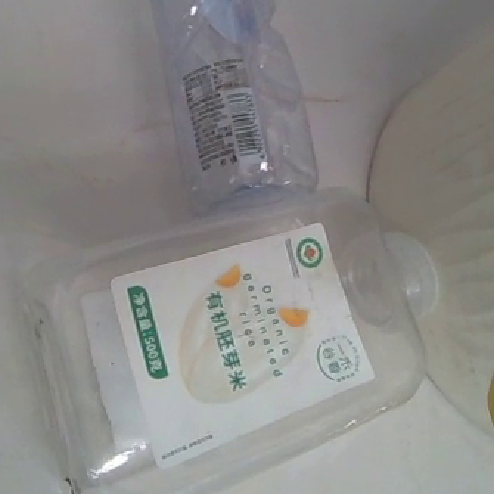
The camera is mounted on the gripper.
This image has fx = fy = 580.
Quick check: is the white label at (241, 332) less than 4 cm wide? Return JSON.

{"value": false}

Taking the white label as the starting point, is the bottle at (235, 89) up or down in the frame? Return JSON.

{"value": "up"}

